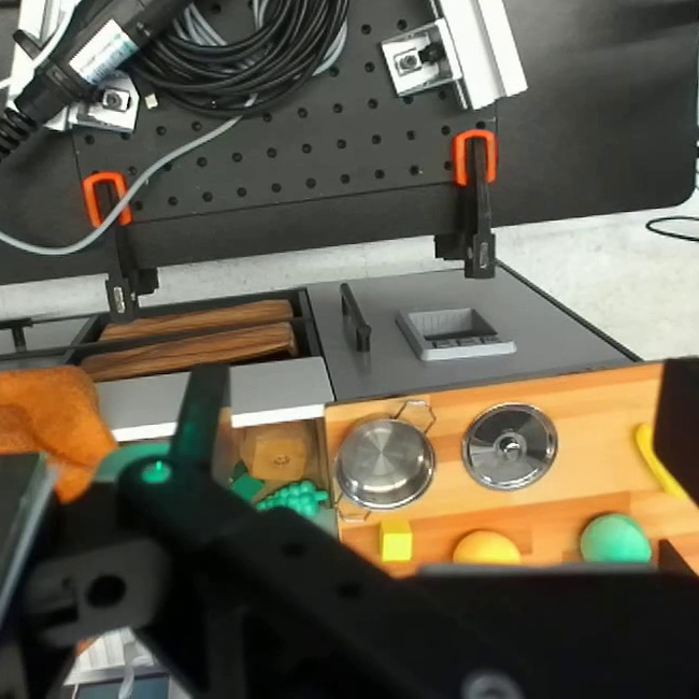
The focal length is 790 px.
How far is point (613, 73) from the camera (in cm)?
57.6
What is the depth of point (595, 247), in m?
1.355
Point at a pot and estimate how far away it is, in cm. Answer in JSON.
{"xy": [385, 462], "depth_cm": 79.3}
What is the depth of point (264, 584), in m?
0.085
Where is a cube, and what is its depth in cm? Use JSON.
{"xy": [396, 541], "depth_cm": 80.3}
